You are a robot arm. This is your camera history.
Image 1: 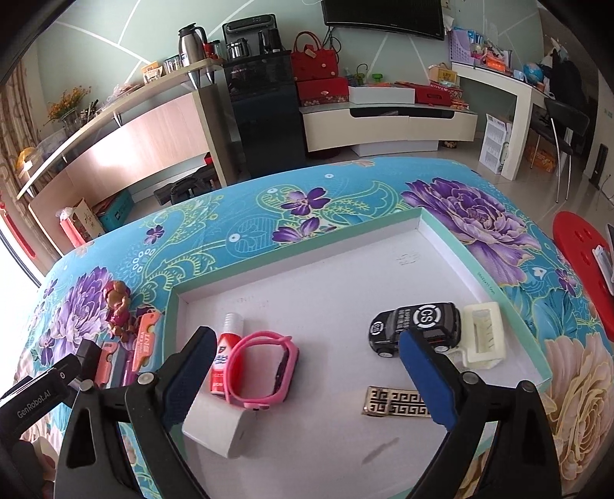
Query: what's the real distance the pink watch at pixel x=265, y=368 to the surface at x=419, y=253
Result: Best guess: 19.1 centimeters.
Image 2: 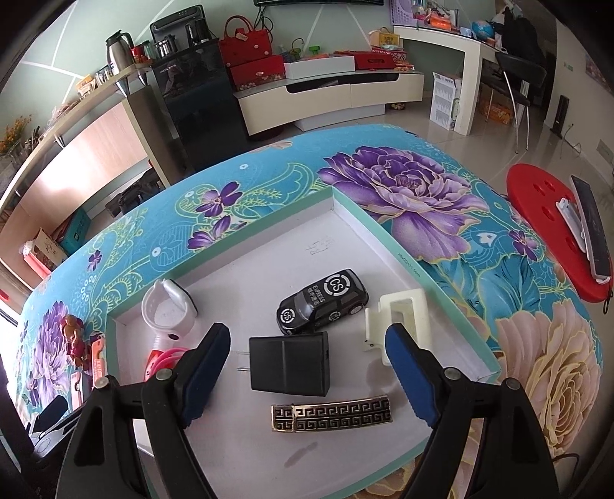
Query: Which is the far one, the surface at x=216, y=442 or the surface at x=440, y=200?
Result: The surface at x=440, y=200 is further away.
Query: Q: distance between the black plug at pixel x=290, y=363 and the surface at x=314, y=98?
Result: Close to 134.4 centimeters.
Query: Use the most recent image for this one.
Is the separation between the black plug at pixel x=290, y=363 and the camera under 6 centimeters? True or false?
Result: false
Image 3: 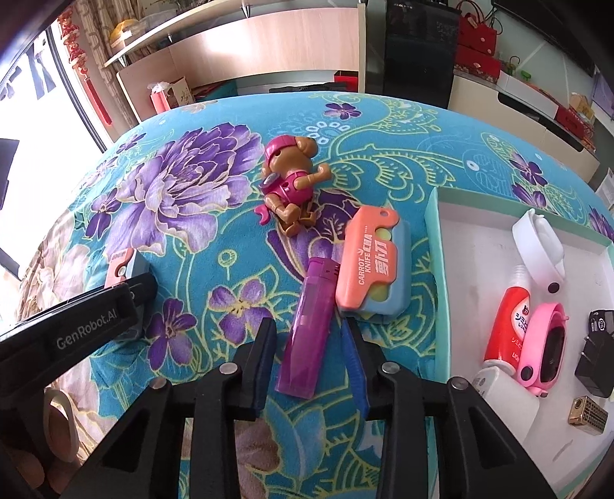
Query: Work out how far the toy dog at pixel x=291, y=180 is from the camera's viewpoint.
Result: Approximately 15.1 centimeters.
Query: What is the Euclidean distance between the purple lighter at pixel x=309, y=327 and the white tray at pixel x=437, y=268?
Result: I get 7.5 centimeters.
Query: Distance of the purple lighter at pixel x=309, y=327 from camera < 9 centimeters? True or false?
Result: false
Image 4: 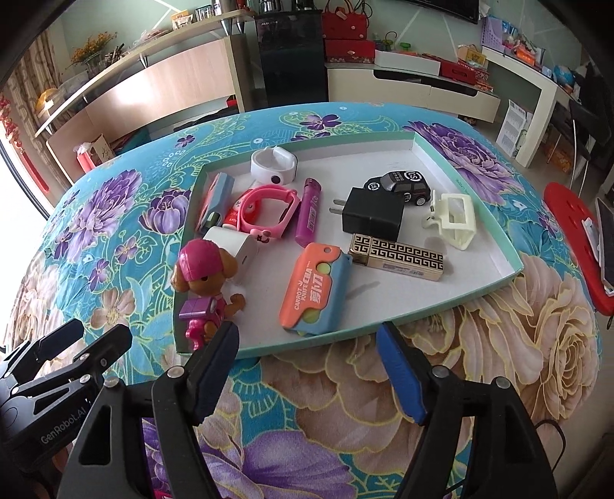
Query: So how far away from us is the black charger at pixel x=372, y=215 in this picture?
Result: Maybe 18.5 centimeters.
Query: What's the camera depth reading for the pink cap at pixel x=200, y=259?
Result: It's roughly 14.2 centimeters from the lens.
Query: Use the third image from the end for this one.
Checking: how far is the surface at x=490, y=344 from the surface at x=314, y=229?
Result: About 20.2 centimeters.
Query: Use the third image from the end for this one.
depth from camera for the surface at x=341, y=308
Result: Around 17.0 centimeters.
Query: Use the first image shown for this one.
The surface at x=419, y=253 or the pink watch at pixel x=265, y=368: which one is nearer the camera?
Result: That would be the pink watch at pixel x=265, y=368.
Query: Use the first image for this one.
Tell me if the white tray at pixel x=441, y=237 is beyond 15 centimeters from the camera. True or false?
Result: true
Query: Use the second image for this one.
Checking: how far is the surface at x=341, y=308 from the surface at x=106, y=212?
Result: The distance is about 177.6 centimeters.
